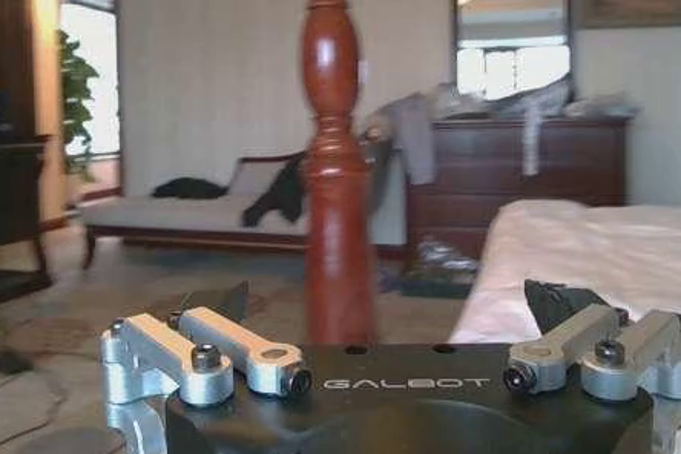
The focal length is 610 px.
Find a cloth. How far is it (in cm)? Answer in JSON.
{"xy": [408, 114], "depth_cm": 328.2}
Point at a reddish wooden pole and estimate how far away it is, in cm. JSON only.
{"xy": [341, 252], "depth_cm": 76.0}
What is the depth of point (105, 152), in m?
4.73
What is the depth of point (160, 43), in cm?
425.2
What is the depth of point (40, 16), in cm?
473.2
